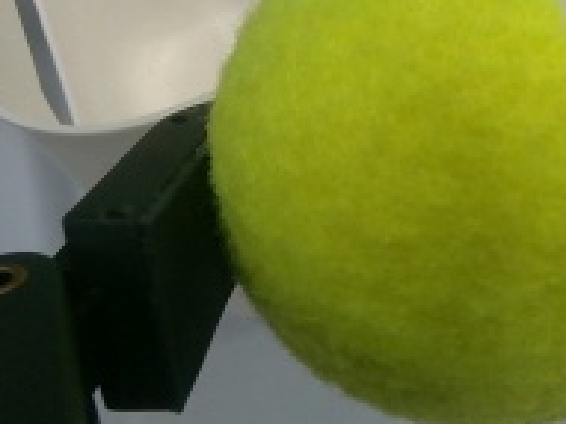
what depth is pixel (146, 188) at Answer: ~8 cm
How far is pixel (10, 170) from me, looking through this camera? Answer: ~33 cm
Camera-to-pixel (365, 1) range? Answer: ~6 cm
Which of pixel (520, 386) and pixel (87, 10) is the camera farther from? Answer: pixel (87, 10)
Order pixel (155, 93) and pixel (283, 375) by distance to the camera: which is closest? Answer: pixel (283, 375)
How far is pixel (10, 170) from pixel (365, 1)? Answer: ~30 cm
